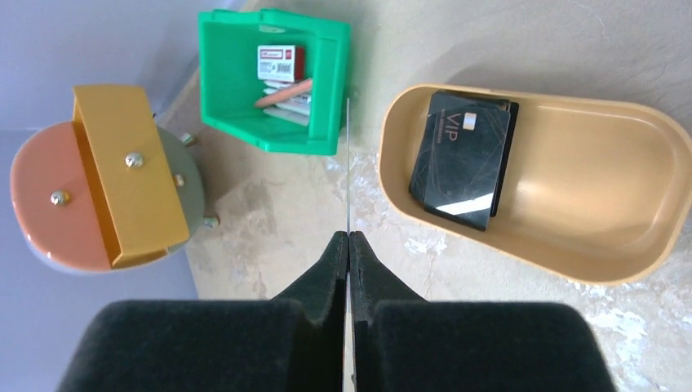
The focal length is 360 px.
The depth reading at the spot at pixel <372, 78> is 332 mm.
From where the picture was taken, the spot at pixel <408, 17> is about 294 mm away.
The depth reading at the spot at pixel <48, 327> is 642 mm.
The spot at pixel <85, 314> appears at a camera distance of 681 mm.
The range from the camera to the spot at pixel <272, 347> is 32 mm.
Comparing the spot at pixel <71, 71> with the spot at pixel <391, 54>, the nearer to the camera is the spot at pixel <391, 54>.
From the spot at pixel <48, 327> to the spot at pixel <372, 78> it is 739 mm.
